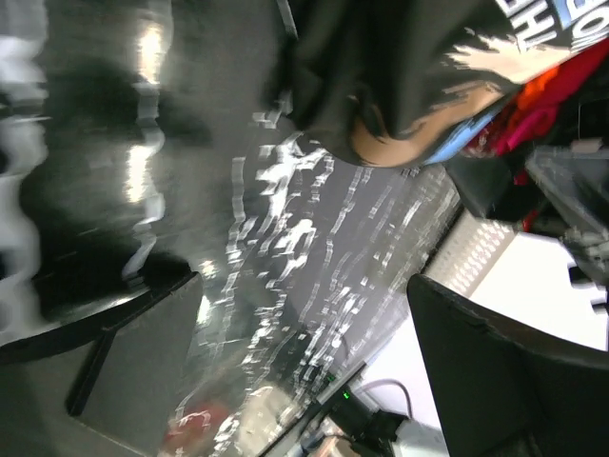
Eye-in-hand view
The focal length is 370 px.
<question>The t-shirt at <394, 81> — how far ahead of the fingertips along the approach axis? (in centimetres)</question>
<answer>4.0cm.</answer>
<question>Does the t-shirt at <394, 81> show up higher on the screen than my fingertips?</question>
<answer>Yes.</answer>
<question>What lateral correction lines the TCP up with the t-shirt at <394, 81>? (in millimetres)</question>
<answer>32mm to the right.</answer>
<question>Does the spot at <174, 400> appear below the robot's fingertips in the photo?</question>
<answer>Yes.</answer>
